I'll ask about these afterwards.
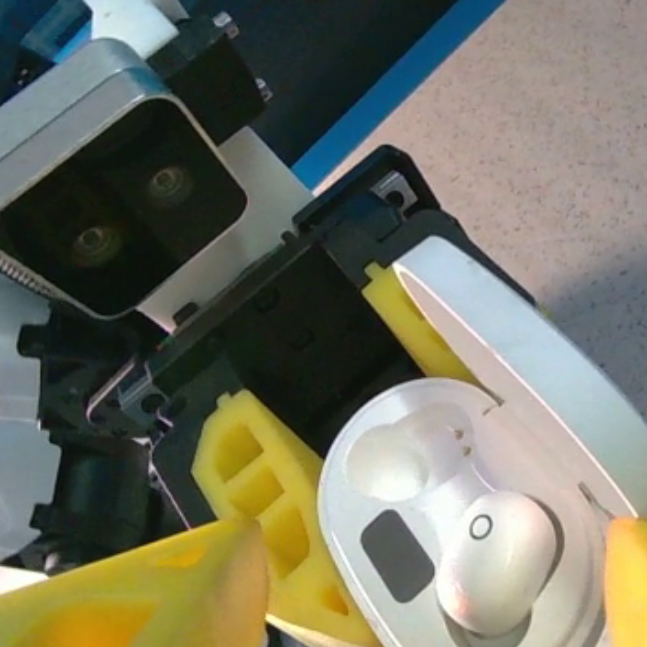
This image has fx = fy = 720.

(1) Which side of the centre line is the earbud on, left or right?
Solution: right
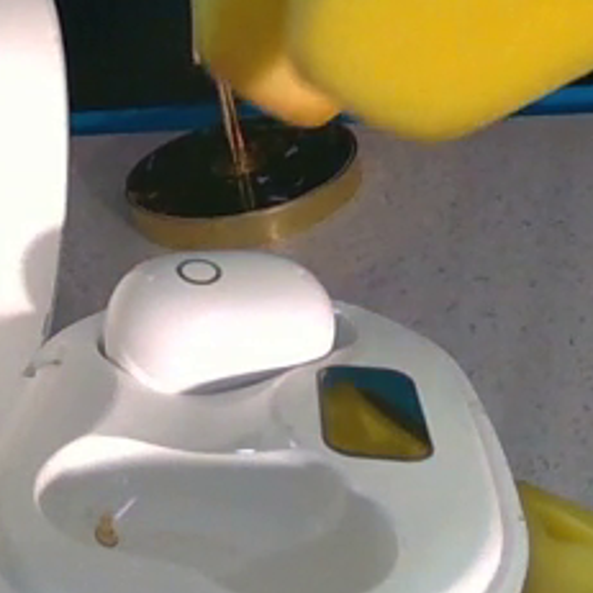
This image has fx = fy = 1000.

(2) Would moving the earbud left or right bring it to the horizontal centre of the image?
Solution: right
